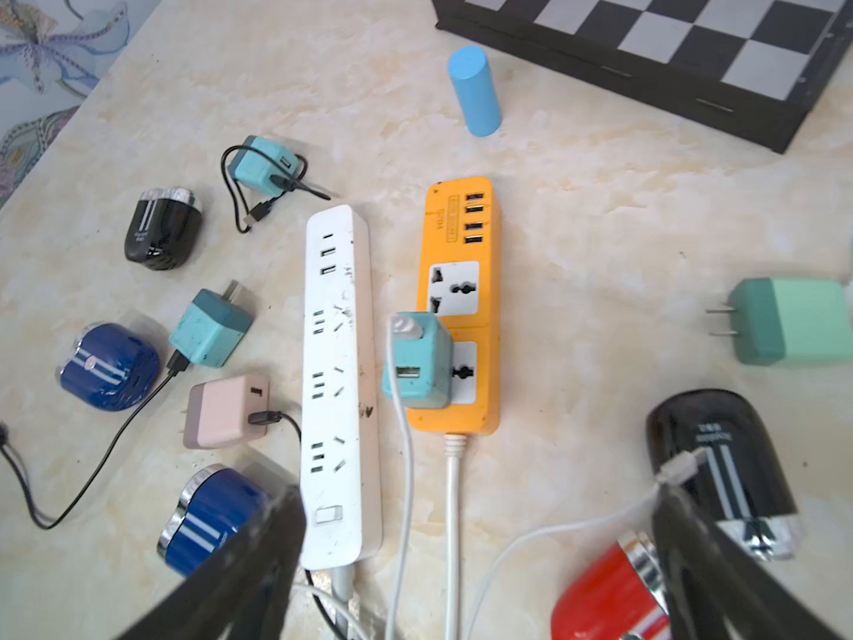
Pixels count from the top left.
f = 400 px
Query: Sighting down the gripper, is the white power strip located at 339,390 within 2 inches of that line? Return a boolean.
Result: false
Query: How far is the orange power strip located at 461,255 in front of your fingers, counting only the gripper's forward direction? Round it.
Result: About 7 inches along the axis.
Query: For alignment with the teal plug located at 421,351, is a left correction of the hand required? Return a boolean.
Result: true
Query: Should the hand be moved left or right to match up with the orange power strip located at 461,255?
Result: Left, no doubt.
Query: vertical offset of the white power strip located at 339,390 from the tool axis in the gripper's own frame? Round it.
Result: The gripper should go 3 inches down.
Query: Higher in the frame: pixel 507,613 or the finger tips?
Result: The finger tips are higher in the frame.
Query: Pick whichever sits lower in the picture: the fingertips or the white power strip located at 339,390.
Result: The fingertips are lower in the picture.
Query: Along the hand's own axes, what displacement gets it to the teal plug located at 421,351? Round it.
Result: Shift 1 inch left, 1 inch down and 4 inches forward.
